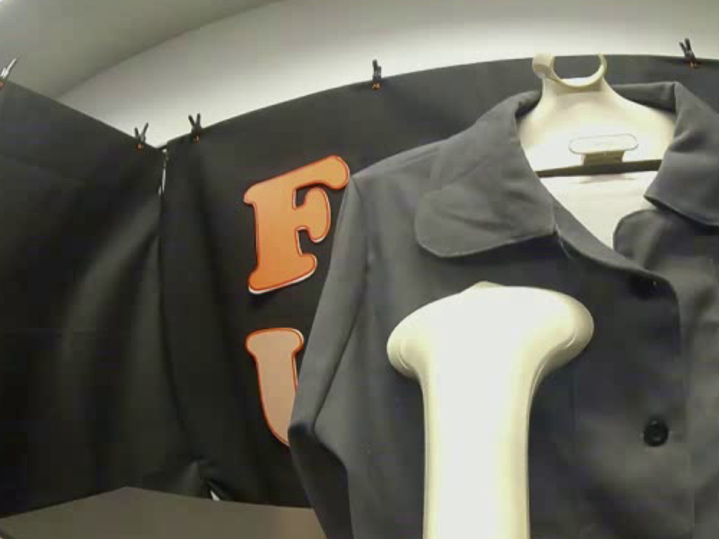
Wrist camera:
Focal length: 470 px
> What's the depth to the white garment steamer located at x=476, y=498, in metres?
0.110 metres
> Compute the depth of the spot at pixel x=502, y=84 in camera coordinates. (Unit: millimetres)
1046 millimetres
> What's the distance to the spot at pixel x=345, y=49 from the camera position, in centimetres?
145.1 centimetres
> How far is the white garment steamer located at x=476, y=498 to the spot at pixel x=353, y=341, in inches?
7.3 inches
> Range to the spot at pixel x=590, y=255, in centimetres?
24.4 centimetres
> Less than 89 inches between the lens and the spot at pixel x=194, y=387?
yes
